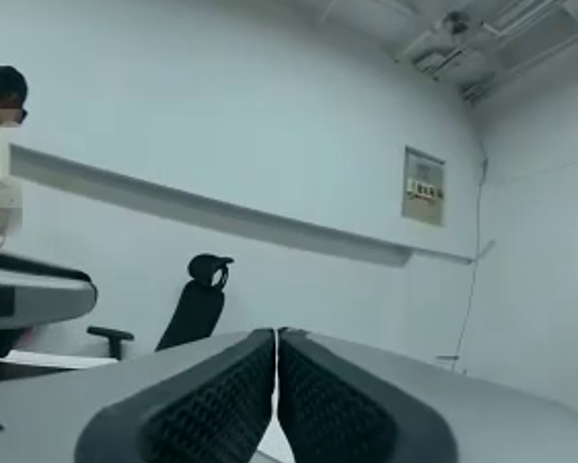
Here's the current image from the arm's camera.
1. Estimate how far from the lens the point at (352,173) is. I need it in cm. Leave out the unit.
212.1
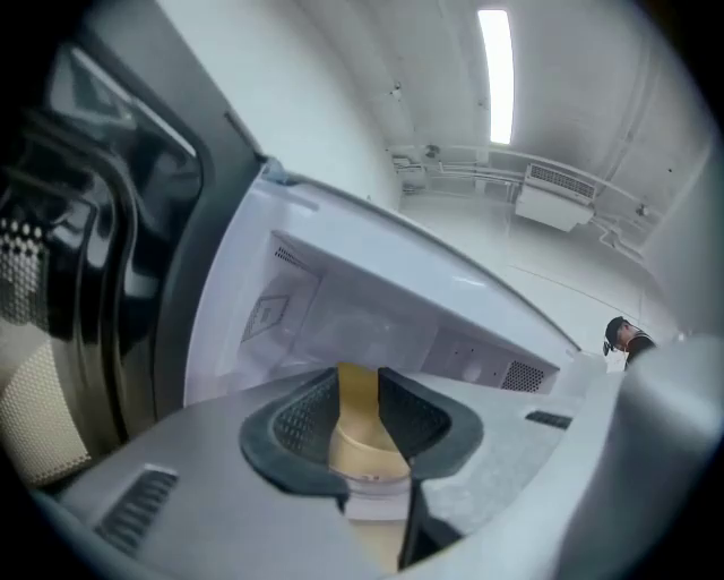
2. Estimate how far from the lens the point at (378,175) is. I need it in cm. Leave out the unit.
218.1
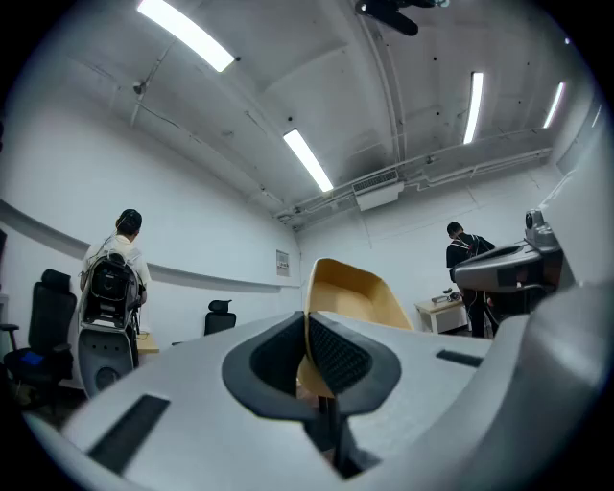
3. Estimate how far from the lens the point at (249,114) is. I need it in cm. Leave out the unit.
156.0
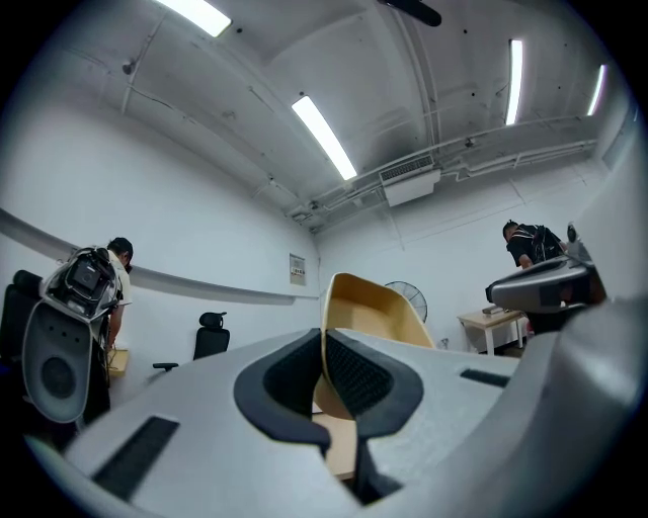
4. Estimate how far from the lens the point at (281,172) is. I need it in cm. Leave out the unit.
235.5
